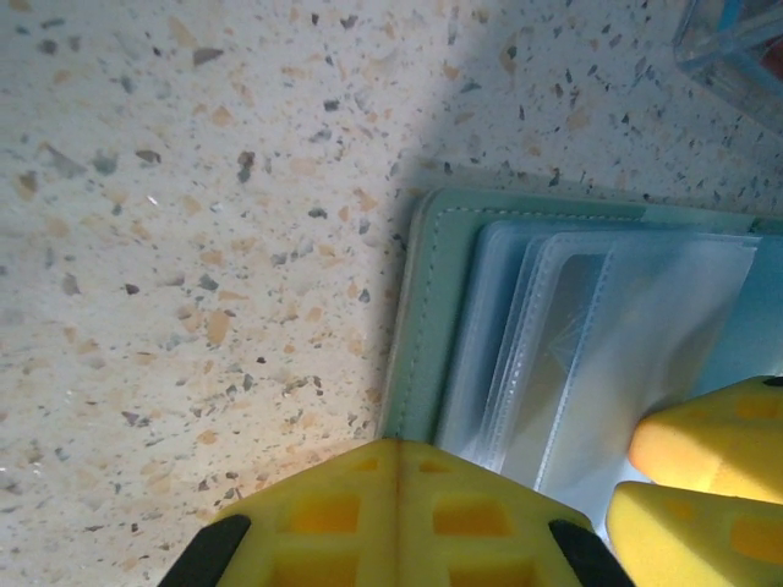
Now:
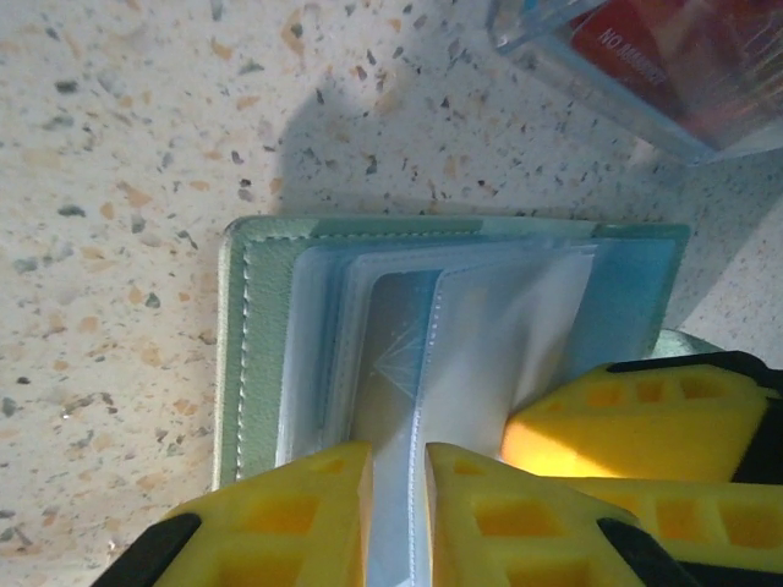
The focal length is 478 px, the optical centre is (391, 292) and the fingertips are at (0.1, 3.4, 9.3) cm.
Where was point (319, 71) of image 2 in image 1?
[525, 89]
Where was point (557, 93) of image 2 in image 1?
[728, 107]
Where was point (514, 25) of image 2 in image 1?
[701, 41]
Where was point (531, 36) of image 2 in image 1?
[722, 52]
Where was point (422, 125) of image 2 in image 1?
[603, 140]
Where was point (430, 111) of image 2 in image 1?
[611, 127]
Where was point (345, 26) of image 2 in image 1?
[551, 46]
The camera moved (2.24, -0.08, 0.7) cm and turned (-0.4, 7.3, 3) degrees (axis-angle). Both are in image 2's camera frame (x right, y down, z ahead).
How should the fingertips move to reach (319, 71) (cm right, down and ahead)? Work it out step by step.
In image 1: (525, 89)
Lens distortion: small
With the camera's turn undone = (525, 89) rotated by (0.4, -7.3, -3) degrees = (451, 85)
Shift in x = 451 − 319 = 132 px
Pixels from centre = 451 − 391 = 60 px
Depth = (focal length × move right − pixels from centre × move ahead) / shift = (478 × 2.24 − 60 × 0.7) / 132 = (1070.72 − 42) / 132 = 1028.72 / 132 = 7.8 cm
Right of the camera = (x − centre x) × depth / focal length = (319 − 391) × 7.8 / 478 = -1.2 cm
Down from the camera = (y − centre y) × depth / focal length = (71 − 292) × 7.8 / 478 = -3.6 cm
From the fingertips = (right, down, depth) − fingertips = (-1.2, -3.6, 7.8) − (0.1, 3.4, 9.3) = (-1.3, -7.0, -1.5) cm
Is that point where the fingertips would close? no
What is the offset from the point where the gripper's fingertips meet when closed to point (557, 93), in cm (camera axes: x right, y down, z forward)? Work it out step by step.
In image 1: (728, 107)
Lens distortion: small
With the camera's turn undone = (728, 107) rotated by (0.4, -7.3, -3) degrees = (636, 102)
Shift in x = 636 − 557 = 79 px
Pixels from centre = 636 − 391 = 245 px
Depth = (focal length × move right − pixels from centre × move ahead) / shift = (478 × 2.24 − 245 × 0.7) / 79 = (1070.72 − 171.5) / 79 = 899.22 / 79 = 11.4 cm
Right of the camera = (x − centre x) × depth / focal length = (557 − 391) × 11.4 / 478 = 4.0 cm
Down from the camera = (y − centre y) × depth / focal length = (93 − 292) × 11.4 / 478 = -4.7 cm
From the fingertips = (right, down, depth) − fingertips = (4.0, -4.7, 11.4) − (0.1, 3.4, 9.3) = (3.9, -8.1, 2.1) cm
Is that point where the fingertips would close? no
